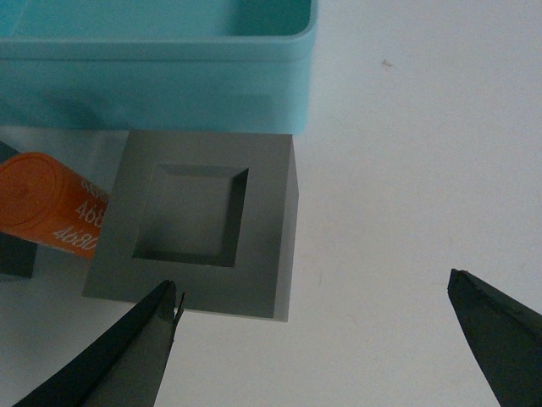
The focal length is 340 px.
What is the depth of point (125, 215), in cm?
17.0
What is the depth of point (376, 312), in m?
0.218
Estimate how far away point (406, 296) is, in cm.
21.9
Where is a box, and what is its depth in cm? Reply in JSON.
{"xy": [218, 65], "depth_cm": 18.6}
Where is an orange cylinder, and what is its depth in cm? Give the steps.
Location: (52, 207)
Opposite edges: (37, 242), (60, 163)
Size in the image = sqrt((60 - 37)^2 + (242 - 163)^2) = 82 px
True size ≈ 4.5 cm
Depth = focal length * true size / size in the image = 340 * 4.5 / 82 = 18.7 cm
